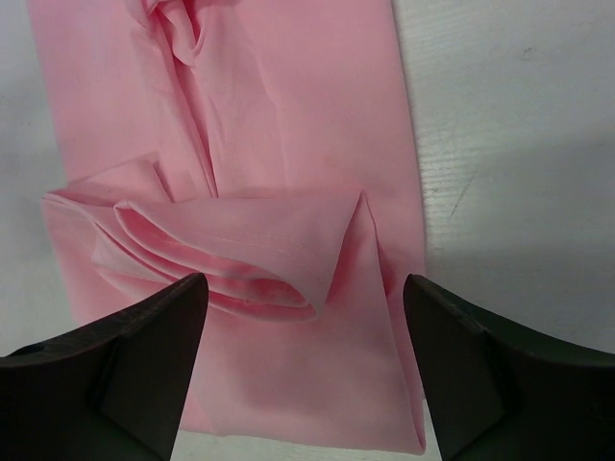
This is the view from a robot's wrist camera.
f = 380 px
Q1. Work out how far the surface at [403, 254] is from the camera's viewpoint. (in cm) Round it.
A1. roughly 17cm

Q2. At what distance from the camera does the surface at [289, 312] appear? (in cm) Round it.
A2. roughly 17cm

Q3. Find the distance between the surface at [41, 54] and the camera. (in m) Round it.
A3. roughly 0.26m

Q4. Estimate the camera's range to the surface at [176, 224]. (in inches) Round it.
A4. roughly 7in

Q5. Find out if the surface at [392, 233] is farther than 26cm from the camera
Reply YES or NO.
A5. NO

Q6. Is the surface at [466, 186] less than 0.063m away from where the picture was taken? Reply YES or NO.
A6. NO

